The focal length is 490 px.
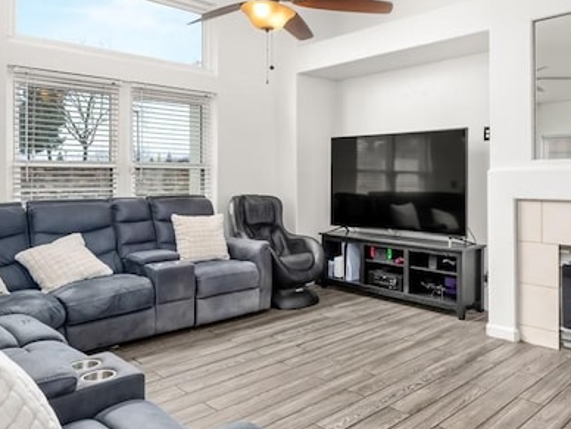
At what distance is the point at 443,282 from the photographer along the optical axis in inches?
173

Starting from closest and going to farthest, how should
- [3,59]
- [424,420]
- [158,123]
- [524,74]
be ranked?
[424,420] → [524,74] → [3,59] → [158,123]

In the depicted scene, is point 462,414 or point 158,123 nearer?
point 462,414

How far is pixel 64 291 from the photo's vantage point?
3531 mm

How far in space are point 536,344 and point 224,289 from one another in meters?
2.41

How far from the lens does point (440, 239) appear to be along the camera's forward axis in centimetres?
464

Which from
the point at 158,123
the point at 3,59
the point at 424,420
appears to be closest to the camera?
the point at 424,420

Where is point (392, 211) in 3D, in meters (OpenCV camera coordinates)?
(1.06, -0.03, 4.76)

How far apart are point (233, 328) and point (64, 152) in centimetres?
203

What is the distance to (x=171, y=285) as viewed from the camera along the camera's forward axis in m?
3.86

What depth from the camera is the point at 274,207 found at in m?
5.27

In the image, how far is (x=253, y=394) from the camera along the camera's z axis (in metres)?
2.85

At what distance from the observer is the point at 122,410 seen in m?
1.83

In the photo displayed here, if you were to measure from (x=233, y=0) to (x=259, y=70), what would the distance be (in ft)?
2.44

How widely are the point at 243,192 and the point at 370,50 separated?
1.98 metres

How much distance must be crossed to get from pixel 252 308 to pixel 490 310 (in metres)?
1.95

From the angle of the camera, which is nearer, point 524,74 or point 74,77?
point 524,74

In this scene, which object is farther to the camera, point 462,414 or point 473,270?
point 473,270

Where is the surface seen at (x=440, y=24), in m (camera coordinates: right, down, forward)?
(1.31, -1.61, 3.93)

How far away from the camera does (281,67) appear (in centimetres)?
549

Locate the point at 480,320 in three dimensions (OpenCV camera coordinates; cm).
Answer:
(163, 88, 399)

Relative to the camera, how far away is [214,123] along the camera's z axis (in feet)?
16.7

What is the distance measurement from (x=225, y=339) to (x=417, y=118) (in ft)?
9.25
